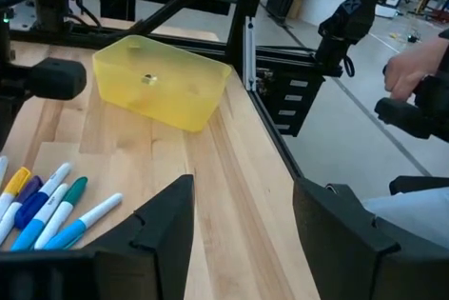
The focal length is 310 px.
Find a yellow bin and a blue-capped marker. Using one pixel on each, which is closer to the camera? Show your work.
Yellow bin: pixel (154, 80), depth ≈ 42.2 cm
Blue-capped marker: pixel (31, 231), depth ≈ 27.1 cm
Depths: 27.1 < 42.2
Closer: blue-capped marker
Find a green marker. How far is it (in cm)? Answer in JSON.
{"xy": [78, 187], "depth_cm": 32.1}
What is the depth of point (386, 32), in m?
5.13
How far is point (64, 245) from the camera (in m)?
0.27
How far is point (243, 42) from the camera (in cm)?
63.3
